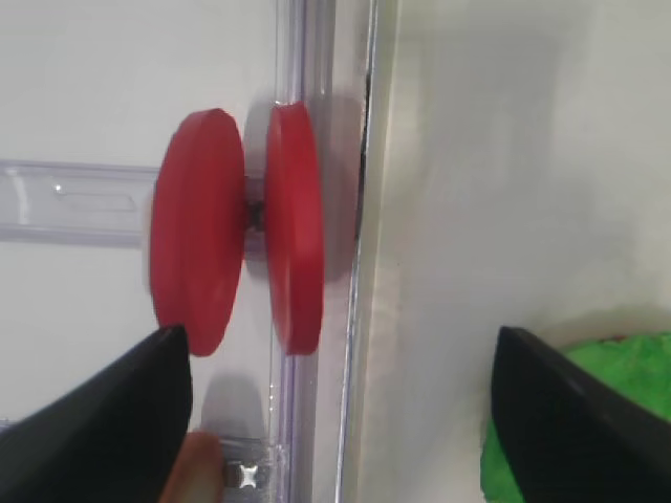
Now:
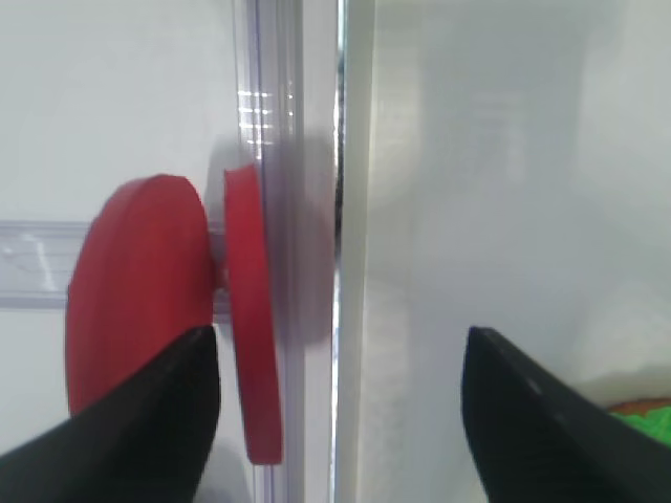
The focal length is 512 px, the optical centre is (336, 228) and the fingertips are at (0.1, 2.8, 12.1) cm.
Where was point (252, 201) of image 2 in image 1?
[305, 136]
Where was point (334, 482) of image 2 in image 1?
[345, 411]
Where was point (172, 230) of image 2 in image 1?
[222, 166]
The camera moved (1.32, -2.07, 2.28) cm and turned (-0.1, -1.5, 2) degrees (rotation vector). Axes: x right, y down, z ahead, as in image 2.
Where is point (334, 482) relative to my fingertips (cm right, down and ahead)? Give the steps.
Match in image 1: (345, 411)
Lens distortion: small
Corrected for the turn = (345, 411) rotated by (0.1, 1.5, -2) degrees = (365, 410)
Disparity in y = 410 - 482 = -72 px
Pixels from centre = 410 - 228 = 182 px
Depth = (focal length * move down - pixels from centre * move ahead) / disparity = (512 * (-2.07) - 182 * 2.28) / (-72) = (-1059.84 - 414.96) / (-72) = -1474.8 / (-72) = 20.5 cm
Right of the camera = (x - centre x) * depth / focal length = (334 - 336) * 20.5 / 512 = -0.1 cm
Down from the camera = (y - centre y) * depth / focal length = (482 - 228) * 20.5 / 512 = 10.2 cm
Offset = (right, down, depth) - fingertips = (-0.1, 10.2, 20.5) - (0.1, 2.8, 12.1) = (-0.2, 7.4, 8.4) cm
Between the fingers? no
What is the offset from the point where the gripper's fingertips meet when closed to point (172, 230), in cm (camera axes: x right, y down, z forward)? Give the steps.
Match in image 1: (222, 166)
Lens distortion: small
Corrected for the turn = (222, 166) rotated by (0.1, 1.5, -2) degrees = (234, 169)
Disparity in x = 234 - 172 = 62 px
Pixels from centre = 234 - 336 = -102 px
Depth = (focal length * move right - pixels from centre * move ahead) / disparity = (512 * 1.32 - (-102) * 2.28) / 62 = (675.84 - (-232.56)) / 62 = 908.4 / 62 = 14.7 cm
Right of the camera = (x - centre x) * depth / focal length = (172 - 336) * 14.7 / 512 = -4.7 cm
Down from the camera = (y - centre y) * depth / focal length = (230 - 228) * 14.7 / 512 = 0.1 cm
Offset = (right, down, depth) - fingertips = (-4.7, 0.1, 14.7) - (0.1, 2.8, 12.1) = (-4.8, -2.7, 2.6) cm
Between the fingers? no
